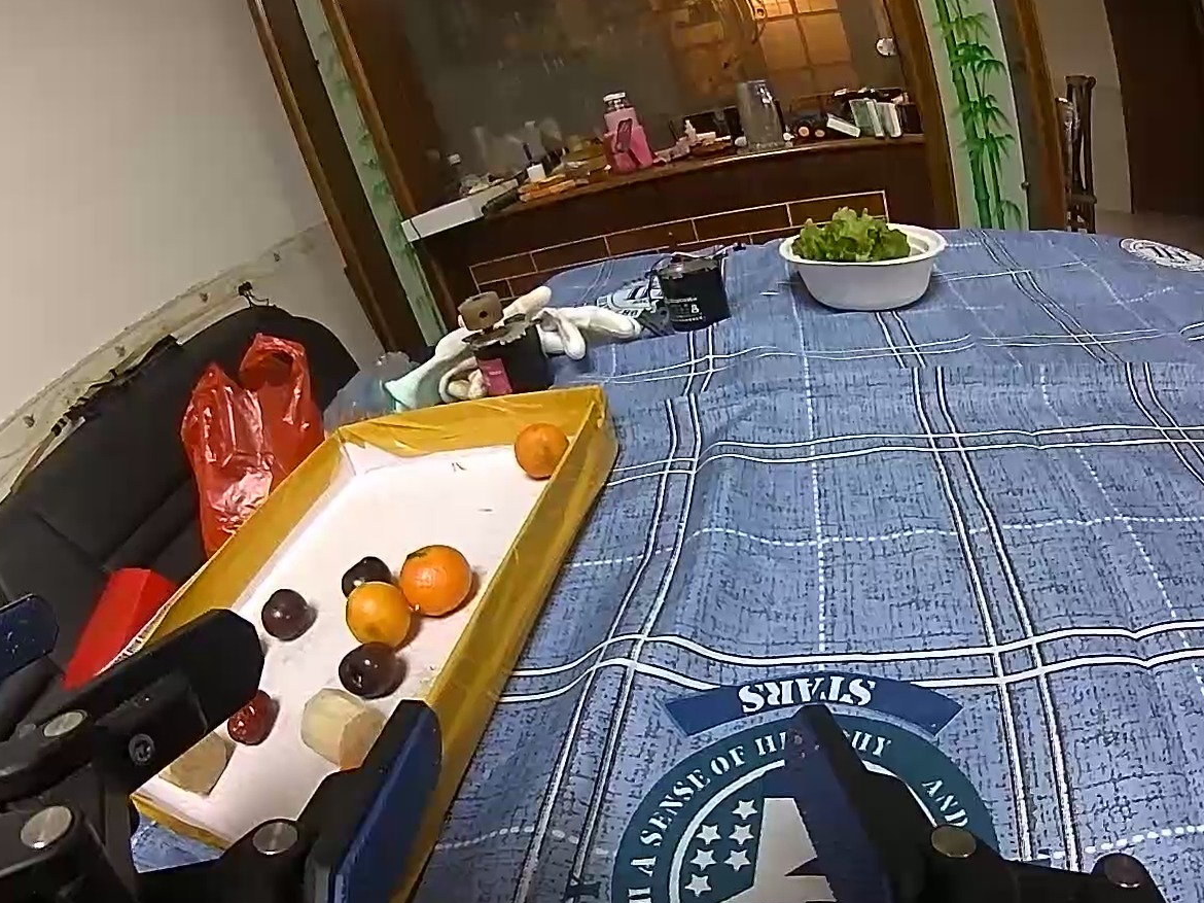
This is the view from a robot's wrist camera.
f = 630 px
Width across the small orange located at <433, 581>, please. (Unit: centimeters) 3.7 centimetres.
Ranking the tangerine located at <542, 446> and the small orange located at <433, 581> by distance from the camera, which comes out farther? The tangerine.
